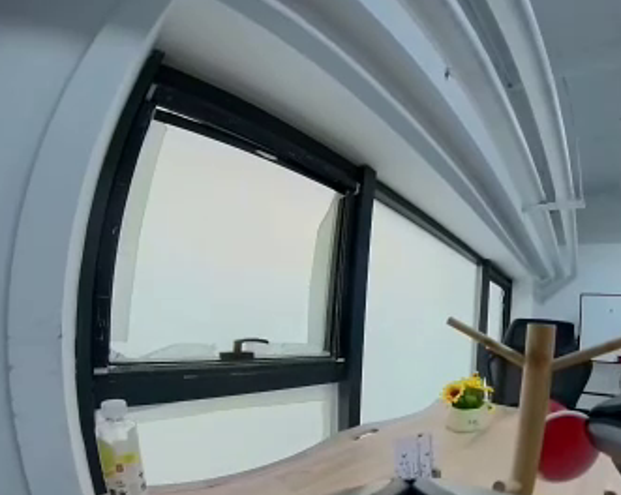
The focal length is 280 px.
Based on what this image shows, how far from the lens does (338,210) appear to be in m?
1.272

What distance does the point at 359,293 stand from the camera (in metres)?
1.157

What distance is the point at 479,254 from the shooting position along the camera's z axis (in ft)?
7.145

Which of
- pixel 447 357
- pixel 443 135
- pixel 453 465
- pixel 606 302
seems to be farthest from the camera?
pixel 606 302

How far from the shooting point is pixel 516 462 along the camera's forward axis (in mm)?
122

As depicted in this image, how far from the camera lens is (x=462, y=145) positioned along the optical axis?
52.91 inches

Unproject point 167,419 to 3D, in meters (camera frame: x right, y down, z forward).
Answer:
(-0.440, 0.450, 0.718)

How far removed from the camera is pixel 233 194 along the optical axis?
101.9 centimetres

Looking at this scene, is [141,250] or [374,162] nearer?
[141,250]

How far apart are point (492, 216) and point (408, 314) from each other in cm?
96.7

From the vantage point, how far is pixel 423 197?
1.483 meters

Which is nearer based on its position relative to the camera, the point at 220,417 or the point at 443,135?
the point at 220,417

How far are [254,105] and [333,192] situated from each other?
0.467 meters

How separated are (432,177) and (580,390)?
1225mm

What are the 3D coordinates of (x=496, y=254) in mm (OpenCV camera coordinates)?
(1543, -22, 2093)

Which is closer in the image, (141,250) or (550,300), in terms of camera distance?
(141,250)

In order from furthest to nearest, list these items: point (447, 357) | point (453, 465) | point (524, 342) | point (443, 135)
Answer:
1. point (447, 357)
2. point (443, 135)
3. point (524, 342)
4. point (453, 465)

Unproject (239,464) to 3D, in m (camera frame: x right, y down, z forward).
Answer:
(-0.289, 0.693, 0.797)

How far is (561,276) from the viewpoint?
2730 mm

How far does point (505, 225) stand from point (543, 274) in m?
1.648

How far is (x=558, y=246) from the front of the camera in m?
2.197

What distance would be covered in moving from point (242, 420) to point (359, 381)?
0.489 metres

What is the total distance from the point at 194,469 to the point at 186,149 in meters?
0.980
